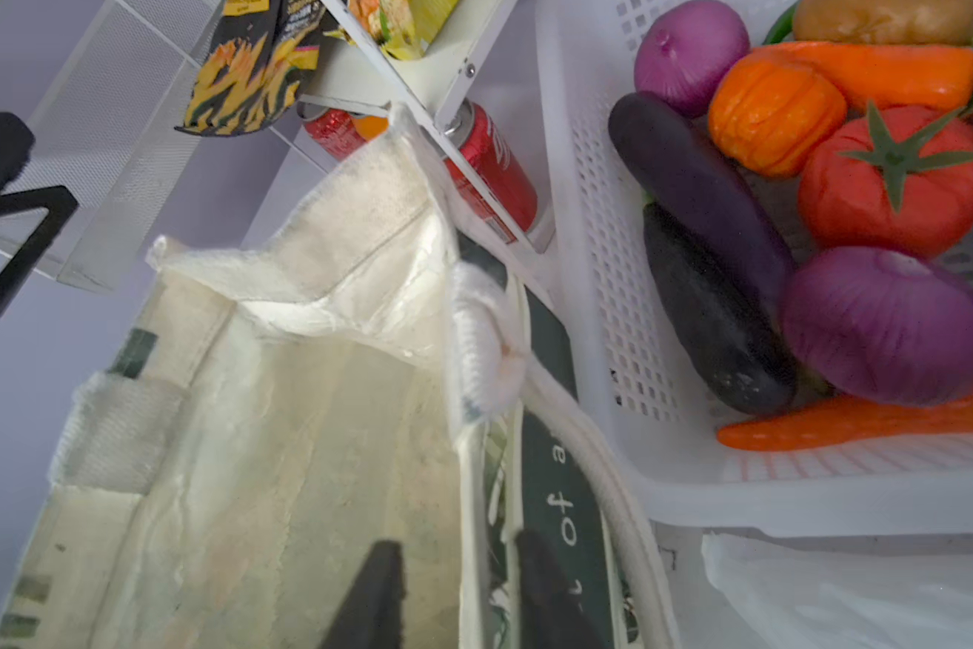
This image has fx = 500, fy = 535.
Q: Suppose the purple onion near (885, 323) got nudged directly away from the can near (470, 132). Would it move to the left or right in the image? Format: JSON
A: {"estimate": "right"}
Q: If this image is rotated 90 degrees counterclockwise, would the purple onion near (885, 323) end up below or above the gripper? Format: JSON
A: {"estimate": "above"}
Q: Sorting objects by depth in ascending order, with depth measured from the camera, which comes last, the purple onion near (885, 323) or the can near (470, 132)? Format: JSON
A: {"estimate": "the can"}
